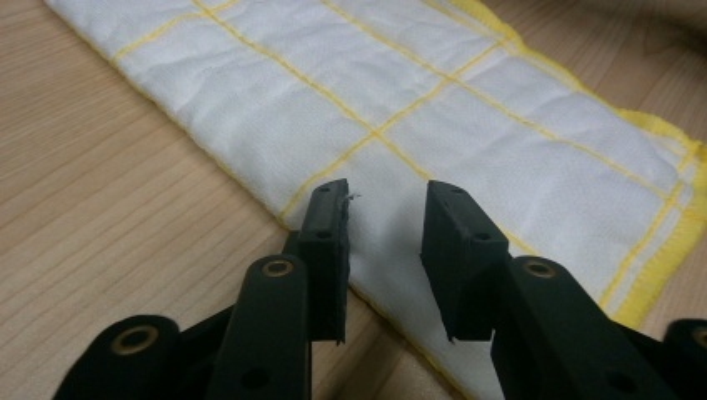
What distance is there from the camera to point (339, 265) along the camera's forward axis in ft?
0.25

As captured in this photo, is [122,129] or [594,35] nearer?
[122,129]

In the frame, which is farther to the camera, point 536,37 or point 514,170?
point 536,37

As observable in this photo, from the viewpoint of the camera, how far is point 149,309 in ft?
0.32

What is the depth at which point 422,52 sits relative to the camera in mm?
166

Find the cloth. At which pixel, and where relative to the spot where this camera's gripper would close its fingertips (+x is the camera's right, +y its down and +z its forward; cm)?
(467, 125), offset (3.6, -3.7, 3.1)

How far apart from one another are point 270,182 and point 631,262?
0.391 feet

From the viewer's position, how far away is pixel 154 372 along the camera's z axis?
5.0cm

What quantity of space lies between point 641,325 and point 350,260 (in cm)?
9.0

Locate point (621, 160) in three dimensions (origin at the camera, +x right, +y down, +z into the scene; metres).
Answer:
(0.104, -0.015, 0.139)

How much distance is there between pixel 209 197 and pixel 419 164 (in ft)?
0.24

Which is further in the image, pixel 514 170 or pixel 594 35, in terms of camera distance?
pixel 594 35

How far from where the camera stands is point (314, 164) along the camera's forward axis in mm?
124

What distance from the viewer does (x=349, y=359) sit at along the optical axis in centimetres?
9.6

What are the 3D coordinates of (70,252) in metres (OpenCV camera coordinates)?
(-0.082, 0.015, 0.104)

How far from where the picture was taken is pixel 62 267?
0.10 m

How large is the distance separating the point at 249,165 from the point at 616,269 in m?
0.12

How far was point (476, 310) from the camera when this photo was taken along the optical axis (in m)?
0.07
